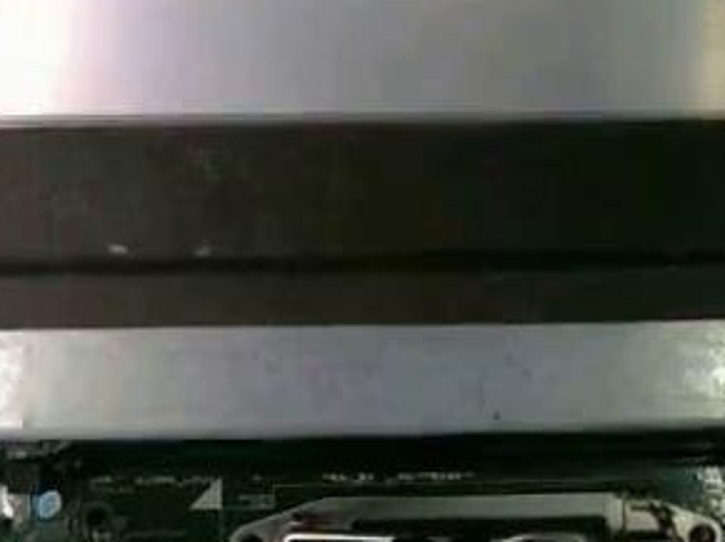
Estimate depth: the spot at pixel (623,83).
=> 232 millimetres
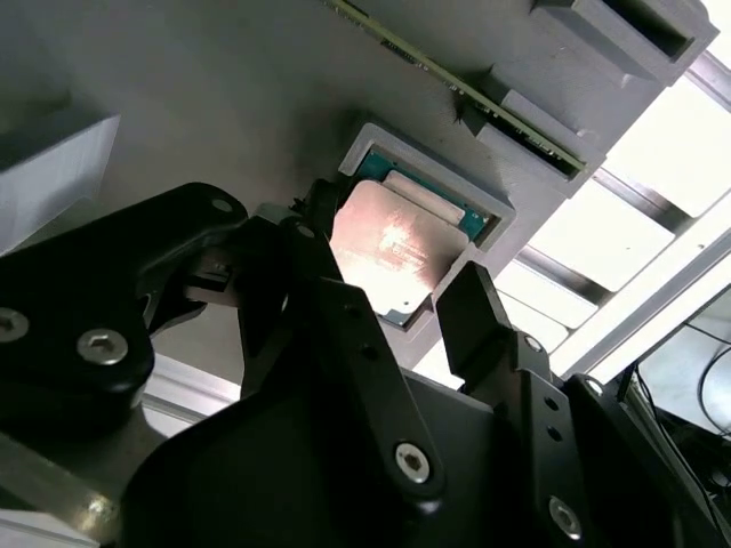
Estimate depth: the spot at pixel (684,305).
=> 189 millimetres
